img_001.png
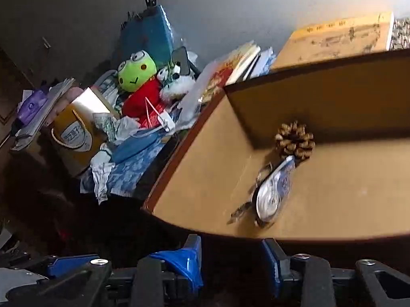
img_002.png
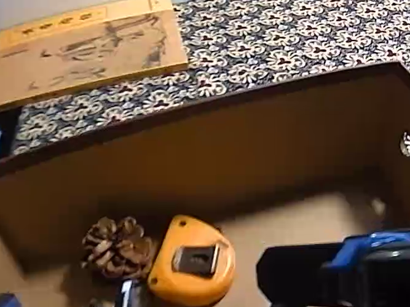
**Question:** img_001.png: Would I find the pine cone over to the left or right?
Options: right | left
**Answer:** right

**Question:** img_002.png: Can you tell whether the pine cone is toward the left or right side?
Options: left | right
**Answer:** left

